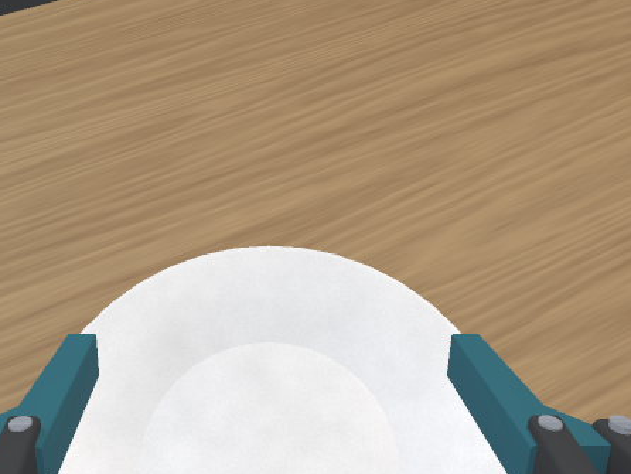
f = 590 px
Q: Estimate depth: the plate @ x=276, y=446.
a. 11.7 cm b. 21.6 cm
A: b. 21.6 cm
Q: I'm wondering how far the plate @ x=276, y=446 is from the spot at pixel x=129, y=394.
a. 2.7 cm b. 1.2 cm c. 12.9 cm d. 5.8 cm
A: d. 5.8 cm
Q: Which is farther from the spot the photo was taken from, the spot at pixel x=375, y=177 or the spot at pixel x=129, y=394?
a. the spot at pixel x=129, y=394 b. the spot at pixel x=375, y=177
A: b. the spot at pixel x=375, y=177
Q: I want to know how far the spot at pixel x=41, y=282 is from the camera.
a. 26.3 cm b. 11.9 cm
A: a. 26.3 cm
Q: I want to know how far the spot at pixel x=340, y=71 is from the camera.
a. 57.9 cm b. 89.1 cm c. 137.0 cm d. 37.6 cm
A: d. 37.6 cm
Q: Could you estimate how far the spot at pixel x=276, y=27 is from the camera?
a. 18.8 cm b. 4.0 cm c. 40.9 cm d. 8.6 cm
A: c. 40.9 cm
